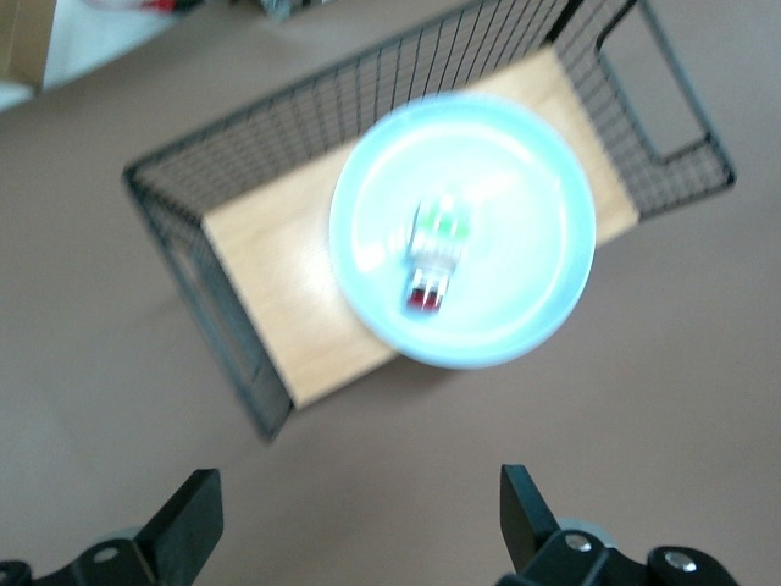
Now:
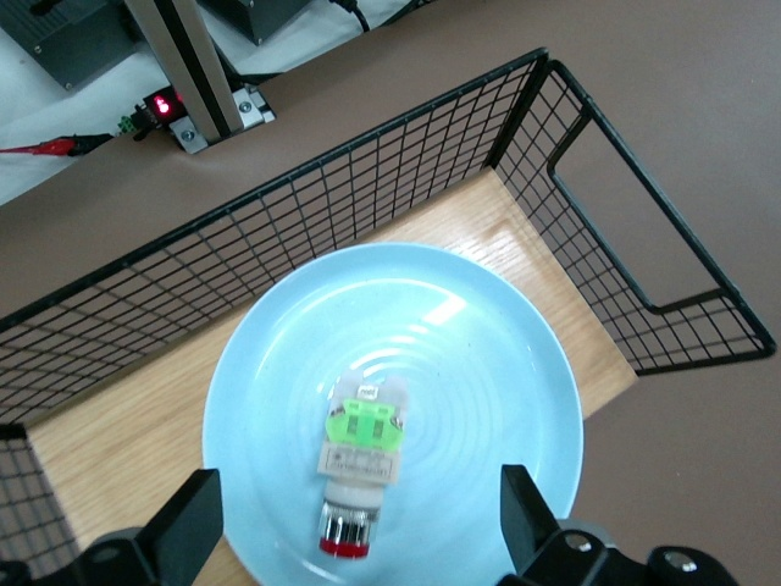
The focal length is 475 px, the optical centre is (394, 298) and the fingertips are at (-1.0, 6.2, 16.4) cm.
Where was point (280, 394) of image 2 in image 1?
[380, 204]
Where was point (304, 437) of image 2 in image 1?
[399, 232]
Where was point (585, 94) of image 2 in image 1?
out of view
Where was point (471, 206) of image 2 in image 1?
[530, 76]
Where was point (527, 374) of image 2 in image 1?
[560, 206]
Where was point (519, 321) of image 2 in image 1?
[558, 168]
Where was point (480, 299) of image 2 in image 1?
[531, 148]
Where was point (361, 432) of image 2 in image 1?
[440, 231]
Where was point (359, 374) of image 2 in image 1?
[439, 192]
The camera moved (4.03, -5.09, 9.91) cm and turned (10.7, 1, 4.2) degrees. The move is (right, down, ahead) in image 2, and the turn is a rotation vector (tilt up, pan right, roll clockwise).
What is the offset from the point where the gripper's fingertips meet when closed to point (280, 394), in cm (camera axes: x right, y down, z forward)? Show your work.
Match in image 1: (380, 204)
Lens distortion: small
With the camera's turn undone = (380, 204) rotated by (-10.7, -1, -4.2) degrees = (369, 295)
Disparity in y = 295 - 394 = -99 px
Pixels from centre = 295 - 298 = -3 px
Depth = (focal length * move down - pixels from centre * move ahead) / disparity = (475 * (-5.09) - (-3) * 9.91) / (-99) = (-2417.75 - (-29.73)) / (-99) = -2388.02 / (-99) = 24.1 cm
Right of the camera = (x - centre x) * depth / focal length = (280 - 394) * 24.1 / 475 = -5.8 cm
Down from the camera = (y - centre y) * depth / focal length = (394 - 298) * 24.1 / 475 = 4.9 cm
Offset = (right, down, depth) - fingertips = (-5.8, 4.9, 24.1) - (-1.0, 6.2, 16.4) = (-4.8, -1.3, 7.7) cm
Would the fingertips close on that exact spot? no
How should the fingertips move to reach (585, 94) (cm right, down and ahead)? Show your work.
Match in image 1: out of view, so can't triangulate
Estimated depth: about 20.4 cm
Right of the camera = (x - centre x) * depth / focal length = (585 - 394) * 20.4 / 475 = 8.2 cm
Down from the camera = (y - centre y) * depth / focal length = (94 - 298) * 20.4 / 475 = -8.8 cm
Offset = (right, down, depth) - fingertips = (8.2, -8.8, 20.4) - (-1.0, 6.2, 16.4) = (9.2, -15.0, 4.0) cm
Would the fingertips close on that exact spot? no
